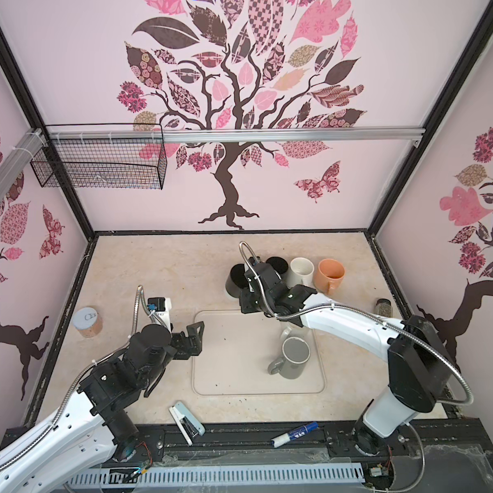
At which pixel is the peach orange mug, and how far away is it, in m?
(329, 278), 0.986 m
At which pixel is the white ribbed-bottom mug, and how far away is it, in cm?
(301, 271), 107.7 cm
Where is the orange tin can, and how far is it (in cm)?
(87, 321), 91.9 cm
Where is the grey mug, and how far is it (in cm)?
(296, 352), 79.3 cm
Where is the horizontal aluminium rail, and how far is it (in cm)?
(260, 134), 95.4 cm
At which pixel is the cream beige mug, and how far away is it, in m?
(295, 337), 0.819 m
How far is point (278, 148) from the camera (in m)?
1.018
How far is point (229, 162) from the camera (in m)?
1.057
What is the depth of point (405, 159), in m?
1.030
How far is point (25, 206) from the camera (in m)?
0.867
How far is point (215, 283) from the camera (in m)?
1.083
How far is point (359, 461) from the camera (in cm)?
73.3
